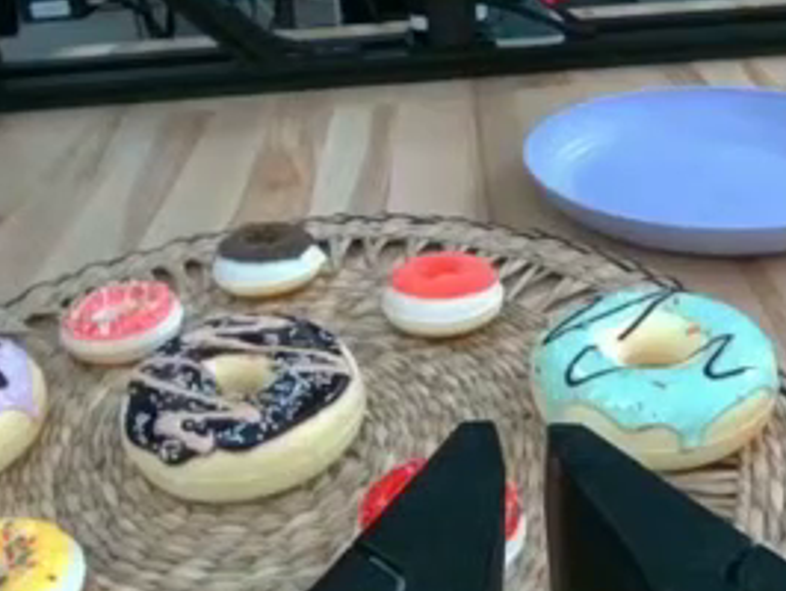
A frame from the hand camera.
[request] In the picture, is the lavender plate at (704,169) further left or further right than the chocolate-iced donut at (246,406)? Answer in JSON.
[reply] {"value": "right"}
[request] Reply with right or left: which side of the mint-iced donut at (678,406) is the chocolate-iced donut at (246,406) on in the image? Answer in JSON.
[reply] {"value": "left"}
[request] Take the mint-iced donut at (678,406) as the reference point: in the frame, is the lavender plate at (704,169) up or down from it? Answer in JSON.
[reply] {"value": "up"}
